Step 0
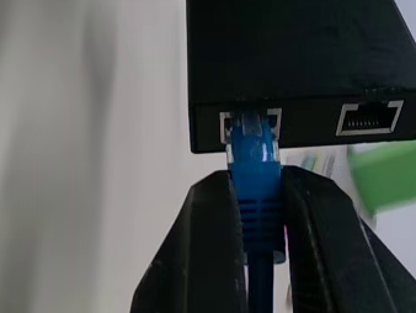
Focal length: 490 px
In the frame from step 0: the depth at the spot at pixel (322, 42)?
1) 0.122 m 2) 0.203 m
1
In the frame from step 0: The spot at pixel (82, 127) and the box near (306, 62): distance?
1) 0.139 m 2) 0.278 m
1
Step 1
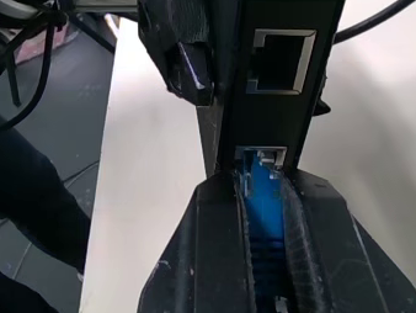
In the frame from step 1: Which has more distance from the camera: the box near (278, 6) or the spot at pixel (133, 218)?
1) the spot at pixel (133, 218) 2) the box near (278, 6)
1
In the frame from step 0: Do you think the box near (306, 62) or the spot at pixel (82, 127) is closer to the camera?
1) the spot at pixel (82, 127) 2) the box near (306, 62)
2
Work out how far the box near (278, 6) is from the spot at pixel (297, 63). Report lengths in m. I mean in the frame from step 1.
0.011 m
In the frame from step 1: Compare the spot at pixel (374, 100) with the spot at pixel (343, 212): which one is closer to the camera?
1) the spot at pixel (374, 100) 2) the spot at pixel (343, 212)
2
